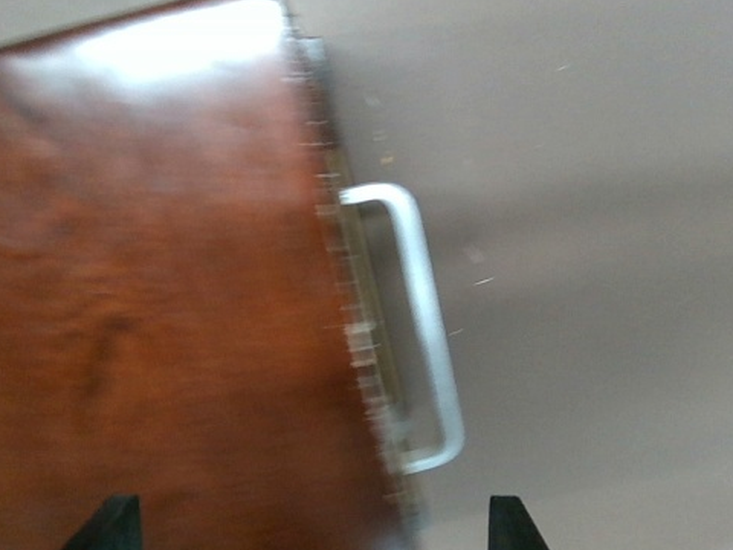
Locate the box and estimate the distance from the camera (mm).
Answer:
(90, 310), 249 mm

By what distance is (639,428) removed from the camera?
1.702ft

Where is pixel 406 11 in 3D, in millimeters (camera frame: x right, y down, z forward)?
(28, -184, 417)

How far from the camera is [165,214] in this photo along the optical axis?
24.0cm

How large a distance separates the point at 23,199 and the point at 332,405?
156 millimetres

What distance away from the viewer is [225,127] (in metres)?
0.23

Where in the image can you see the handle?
[429,327]

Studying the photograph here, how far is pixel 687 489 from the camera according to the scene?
1.765ft

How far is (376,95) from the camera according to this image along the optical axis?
1.415 feet

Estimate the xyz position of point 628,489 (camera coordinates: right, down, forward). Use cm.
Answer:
(23.7, 19.5, 53.5)

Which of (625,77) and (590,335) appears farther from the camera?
(590,335)

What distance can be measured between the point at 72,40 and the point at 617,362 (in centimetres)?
45.7

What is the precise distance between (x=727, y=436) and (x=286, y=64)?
511 mm

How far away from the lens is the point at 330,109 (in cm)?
43.2

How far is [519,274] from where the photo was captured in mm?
475

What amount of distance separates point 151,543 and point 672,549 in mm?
494

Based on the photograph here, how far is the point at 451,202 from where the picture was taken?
1.495 feet

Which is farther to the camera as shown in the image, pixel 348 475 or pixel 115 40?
pixel 348 475

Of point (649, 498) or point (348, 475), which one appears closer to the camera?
point (348, 475)
